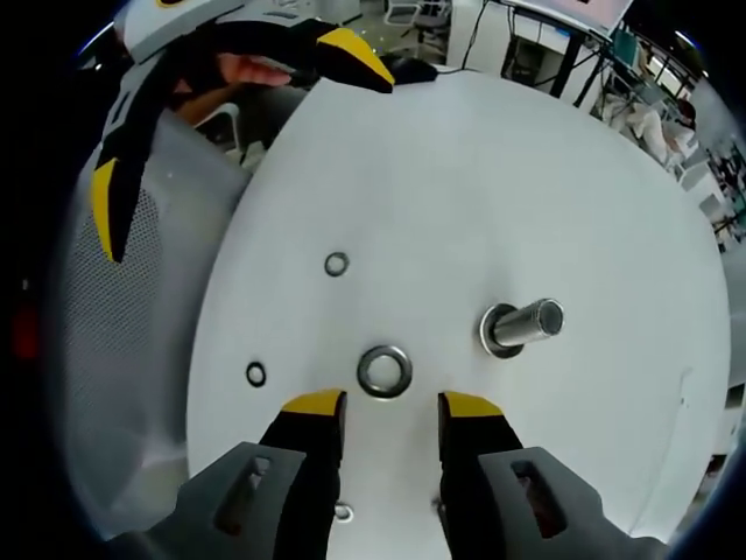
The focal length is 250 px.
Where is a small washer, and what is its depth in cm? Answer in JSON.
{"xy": [377, 391], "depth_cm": 14.7}
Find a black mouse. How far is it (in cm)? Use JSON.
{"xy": [413, 75], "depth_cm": 23.7}
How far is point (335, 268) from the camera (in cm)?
17.3
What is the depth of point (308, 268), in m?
0.174
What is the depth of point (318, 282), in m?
0.170
